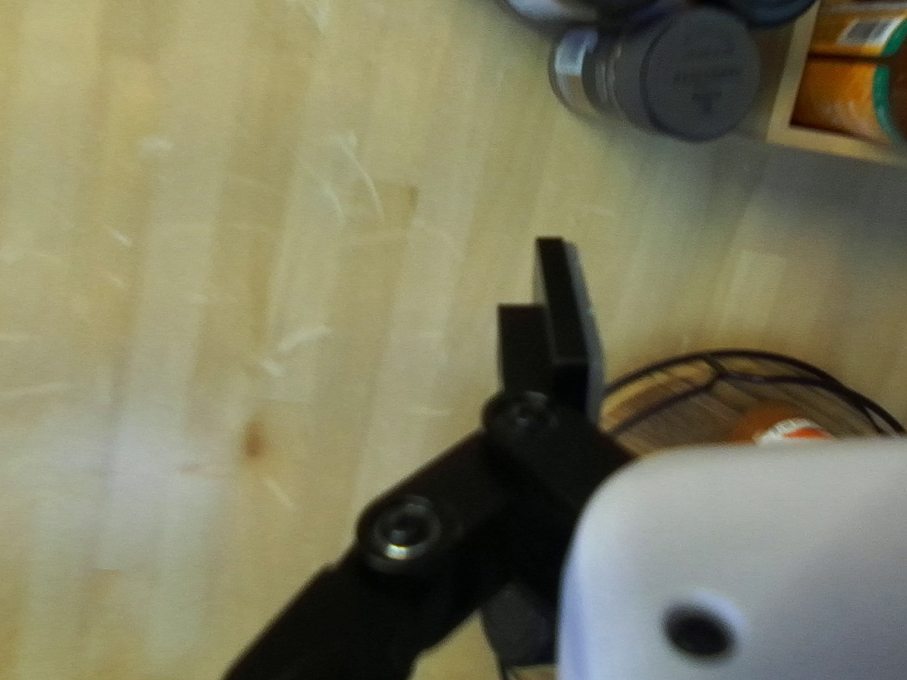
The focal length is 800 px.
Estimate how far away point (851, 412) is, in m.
0.418
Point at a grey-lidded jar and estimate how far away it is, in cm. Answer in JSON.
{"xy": [662, 74], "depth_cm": 25.9}
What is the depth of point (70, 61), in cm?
32.6
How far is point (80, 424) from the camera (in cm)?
36.2
